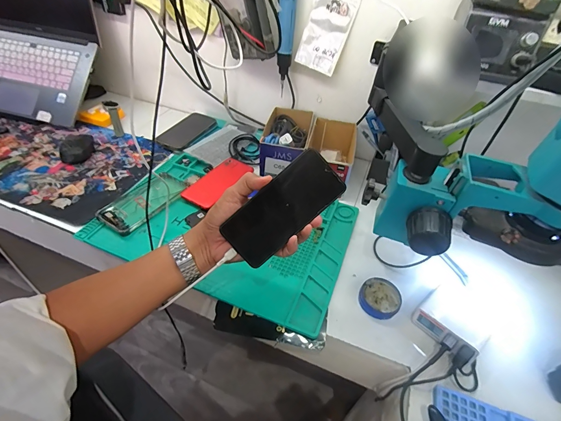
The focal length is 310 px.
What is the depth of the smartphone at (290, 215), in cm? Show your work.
Edge pixels: (235, 251), (330, 166)
Physical span across the line of sight ≈ 16.2 cm
Apparent span = √((330 − 235)² + (251 − 166)²) = 127 px
Distance from the camera = focal length × physical span / apparent span = 310 × 16.2 / 127 = 39.5 cm
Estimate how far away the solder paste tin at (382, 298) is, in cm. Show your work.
Edge pixels: (358, 298), (401, 298)
Physical span across the line of sight ≈ 6.9 cm
Apparent span = 401 − 358 = 43 px
Distance from the camera = focal length × physical span / apparent span = 310 × 6.9 / 43 = 49.7 cm
